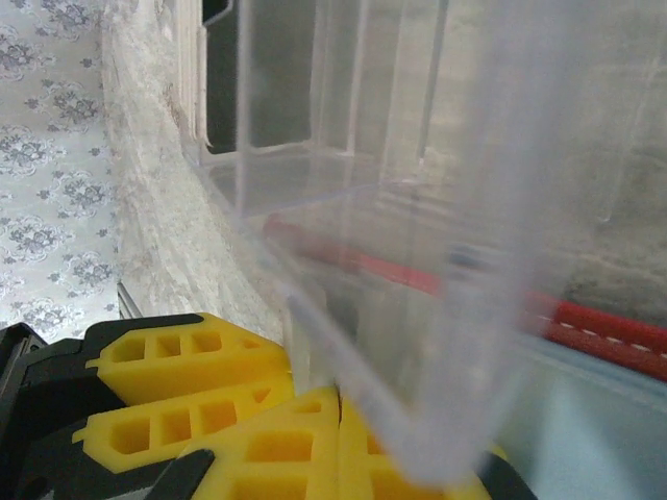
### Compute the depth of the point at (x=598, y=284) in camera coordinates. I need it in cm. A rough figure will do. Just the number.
7

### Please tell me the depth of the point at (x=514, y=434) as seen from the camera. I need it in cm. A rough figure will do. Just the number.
8

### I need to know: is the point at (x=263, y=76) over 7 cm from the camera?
yep

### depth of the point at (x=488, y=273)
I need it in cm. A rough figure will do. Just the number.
8

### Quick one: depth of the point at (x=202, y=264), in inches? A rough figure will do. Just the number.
10

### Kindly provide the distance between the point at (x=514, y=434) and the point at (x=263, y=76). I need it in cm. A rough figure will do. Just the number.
14

